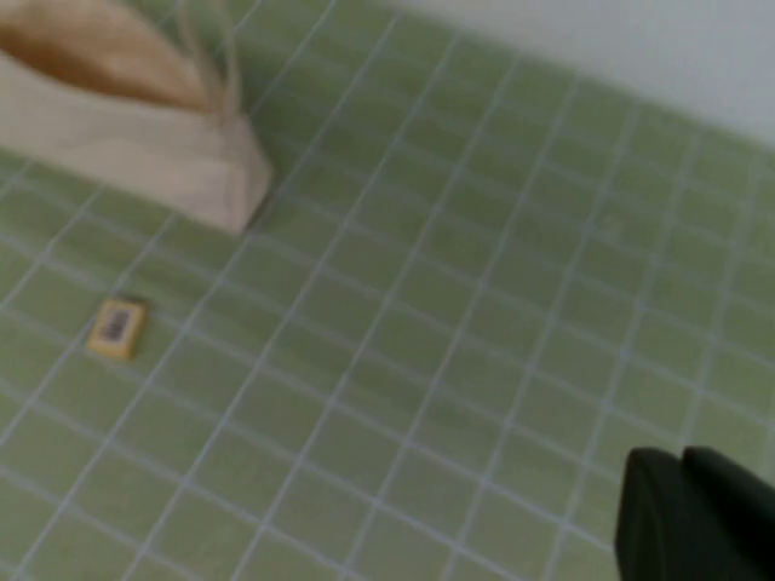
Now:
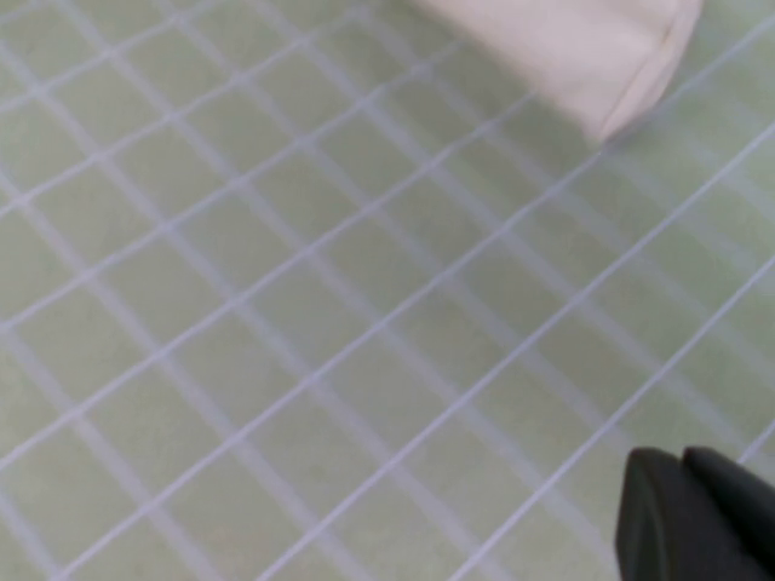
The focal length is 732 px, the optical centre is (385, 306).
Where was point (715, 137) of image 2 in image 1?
[336, 195]
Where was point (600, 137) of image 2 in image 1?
[236, 230]
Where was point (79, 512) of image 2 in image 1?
out of view
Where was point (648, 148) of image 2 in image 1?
[285, 222]
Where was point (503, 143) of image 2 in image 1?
[165, 257]
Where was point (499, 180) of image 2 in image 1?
[168, 290]
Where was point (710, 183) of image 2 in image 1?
[338, 235]
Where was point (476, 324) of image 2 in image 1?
[173, 418]
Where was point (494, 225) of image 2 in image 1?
[172, 330]
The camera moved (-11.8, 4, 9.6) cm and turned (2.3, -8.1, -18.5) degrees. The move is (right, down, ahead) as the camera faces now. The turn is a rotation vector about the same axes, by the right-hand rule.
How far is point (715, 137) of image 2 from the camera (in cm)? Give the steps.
In image 1: (336, 195)
Lens distortion: small
With the camera's turn undone = (336, 195) rotated by (-2.3, 8.1, 18.5) degrees = (471, 231)
Parallax in x = 471 - 715 = -244 px
Pixels from centre = 471 - 385 = 86 px
Depth = (focal length * move right - pixels from centre * move ahead) / parallax = (732 * (-11.8) - 86 * 9.6) / (-244) = (-8637.6 - 825.6) / (-244) = -9463.2 / (-244) = 38.8 cm
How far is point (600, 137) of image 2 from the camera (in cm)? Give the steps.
In image 1: (236, 230)
Lens distortion: small
With the camera's turn undone = (236, 230) rotated by (-2.3, 8.1, 18.5) degrees = (366, 234)
Parallax in x = 366 - 600 = -234 px
Pixels from centre = 366 - 385 = -19 px
Depth = (focal length * move right - pixels from centre * move ahead) / parallax = (732 * (-11.8) - (-19) * 9.6) / (-234) = (-8637.6 - (-182.4)) / (-234) = -8455.2 / (-234) = 36.1 cm
